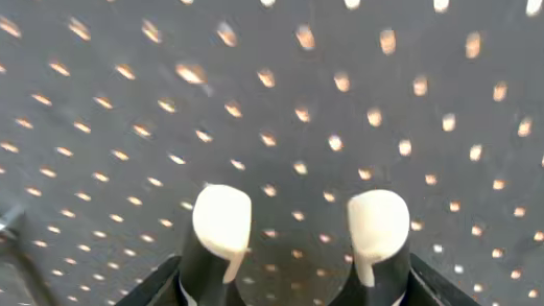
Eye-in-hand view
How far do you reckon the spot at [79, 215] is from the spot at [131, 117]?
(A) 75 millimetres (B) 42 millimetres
A
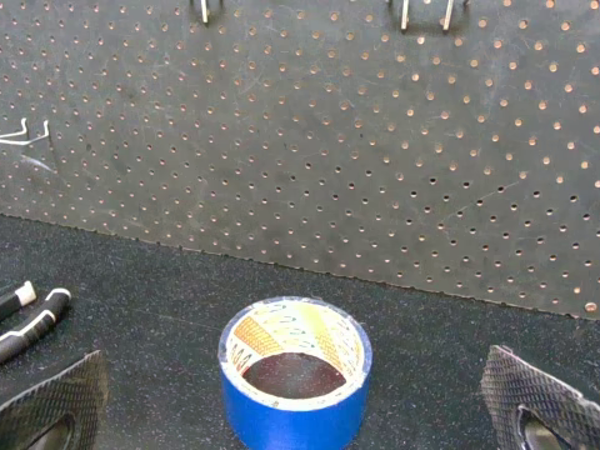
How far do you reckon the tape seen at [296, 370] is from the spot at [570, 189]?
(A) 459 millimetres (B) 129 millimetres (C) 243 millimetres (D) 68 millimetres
C
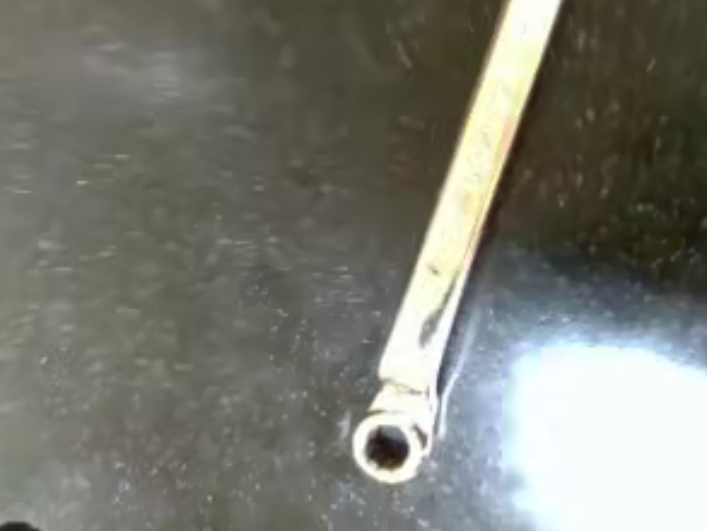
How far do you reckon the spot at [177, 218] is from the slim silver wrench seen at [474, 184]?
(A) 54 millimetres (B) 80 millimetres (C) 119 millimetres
B
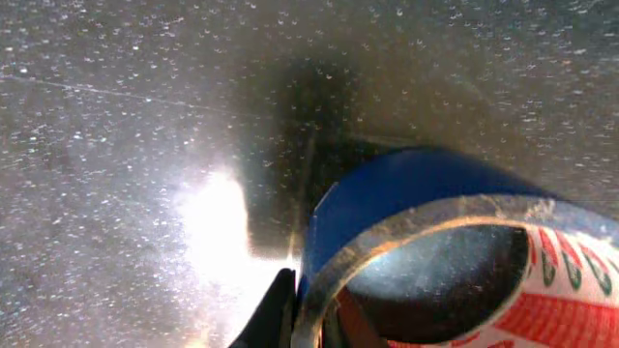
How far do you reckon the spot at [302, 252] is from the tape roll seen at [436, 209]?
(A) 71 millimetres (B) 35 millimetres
A
